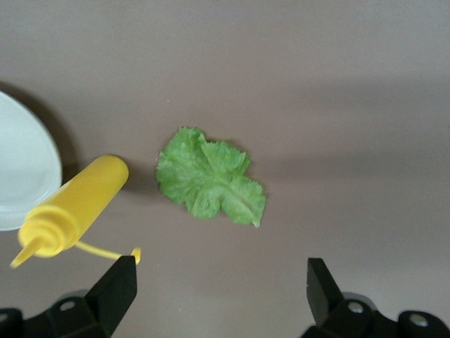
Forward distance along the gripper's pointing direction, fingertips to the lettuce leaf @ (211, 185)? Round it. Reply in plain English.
The forward distance from the fingertips along the gripper's axis to the lettuce leaf @ (211, 185) is 9 inches.
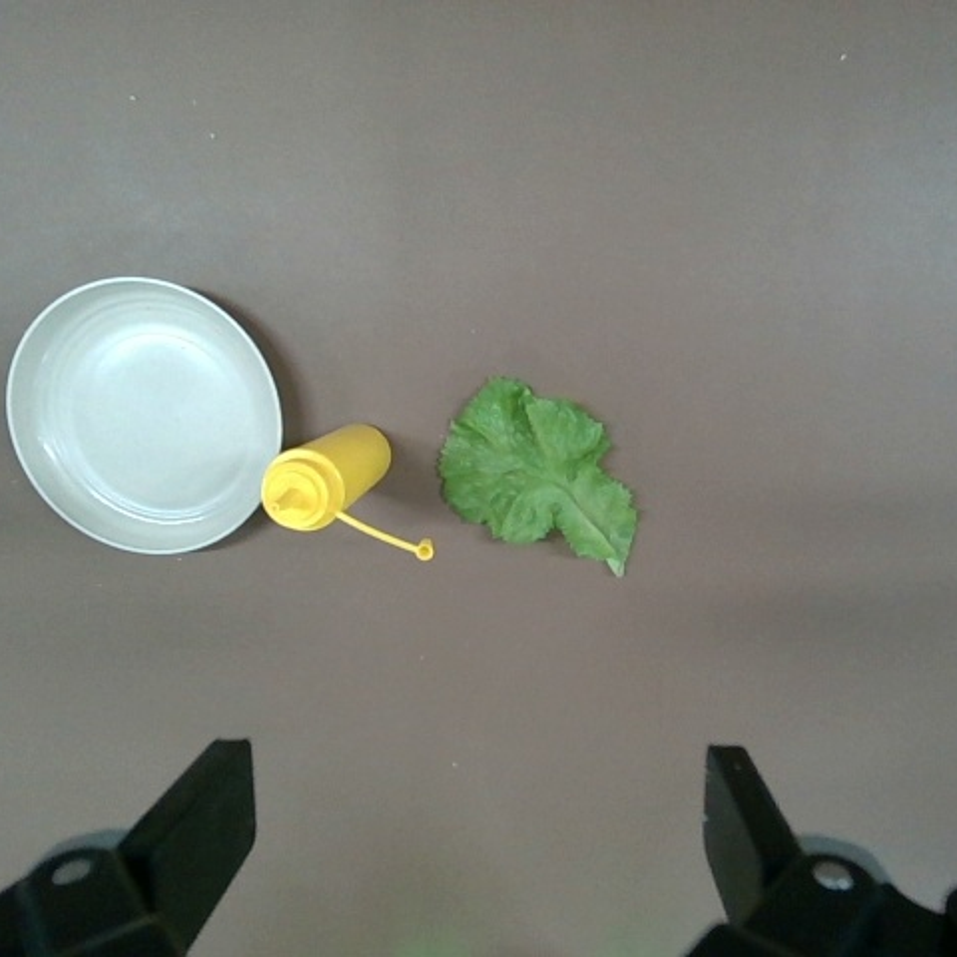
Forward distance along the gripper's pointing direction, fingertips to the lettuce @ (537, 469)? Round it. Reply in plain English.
The forward distance from the fingertips along the gripper's axis to the lettuce @ (537, 469) is 16 inches.
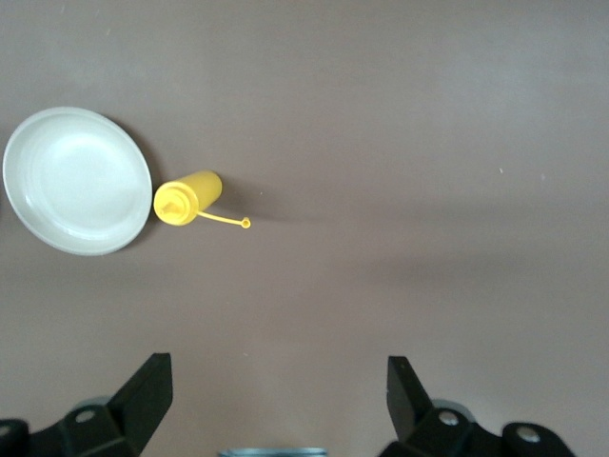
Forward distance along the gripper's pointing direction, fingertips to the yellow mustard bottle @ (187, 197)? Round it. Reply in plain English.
The forward distance from the fingertips along the gripper's axis to the yellow mustard bottle @ (187, 197) is 9 inches.
